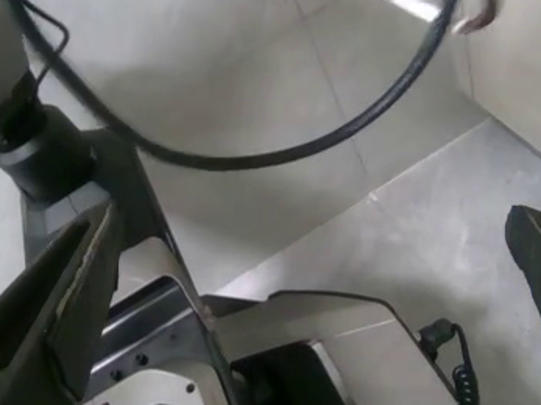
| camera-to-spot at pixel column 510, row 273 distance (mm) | 785 |
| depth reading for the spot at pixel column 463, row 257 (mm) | 832 |
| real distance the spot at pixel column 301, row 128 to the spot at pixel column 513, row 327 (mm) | 439 |
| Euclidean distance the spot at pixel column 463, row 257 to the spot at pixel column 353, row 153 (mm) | 263 |
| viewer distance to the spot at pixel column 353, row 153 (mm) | 919 |
